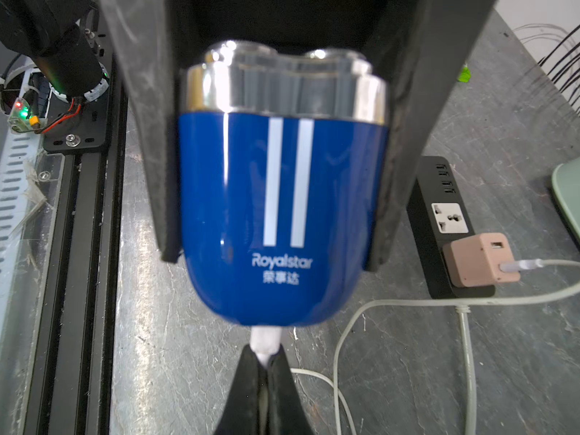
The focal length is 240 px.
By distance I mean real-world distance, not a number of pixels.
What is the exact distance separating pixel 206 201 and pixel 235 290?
0.071ft

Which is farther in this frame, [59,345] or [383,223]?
[59,345]

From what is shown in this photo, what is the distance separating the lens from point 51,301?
0.684ft

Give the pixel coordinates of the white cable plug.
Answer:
(265, 340)

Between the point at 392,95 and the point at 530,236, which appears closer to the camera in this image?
the point at 392,95

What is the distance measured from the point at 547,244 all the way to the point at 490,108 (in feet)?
0.69

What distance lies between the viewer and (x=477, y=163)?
0.38 metres

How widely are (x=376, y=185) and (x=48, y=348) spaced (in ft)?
0.98

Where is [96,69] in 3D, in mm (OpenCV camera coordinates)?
(-242, -174, 277)

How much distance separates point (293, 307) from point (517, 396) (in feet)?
1.09

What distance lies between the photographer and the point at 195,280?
0.06m

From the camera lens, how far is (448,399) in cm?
25.4

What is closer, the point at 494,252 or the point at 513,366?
the point at 494,252

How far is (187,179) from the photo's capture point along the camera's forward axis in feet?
0.19

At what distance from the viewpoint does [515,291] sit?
312mm

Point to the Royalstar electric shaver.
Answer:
[282, 188]

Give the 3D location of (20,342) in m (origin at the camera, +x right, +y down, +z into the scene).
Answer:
(-0.245, 0.106, 0.192)

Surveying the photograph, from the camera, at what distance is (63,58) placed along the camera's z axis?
0.24m

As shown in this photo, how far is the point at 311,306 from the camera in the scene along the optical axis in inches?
2.57
